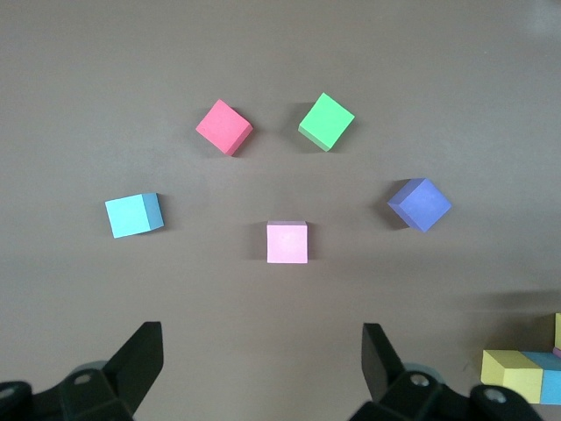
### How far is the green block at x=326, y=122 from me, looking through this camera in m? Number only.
0.509

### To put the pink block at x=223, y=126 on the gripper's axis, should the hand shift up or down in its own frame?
up

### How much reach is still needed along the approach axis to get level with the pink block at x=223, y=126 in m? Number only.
0.364

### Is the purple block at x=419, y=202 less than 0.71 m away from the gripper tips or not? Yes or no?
Yes.

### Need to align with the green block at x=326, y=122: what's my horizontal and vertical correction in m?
0.074 to the right and 0.169 up

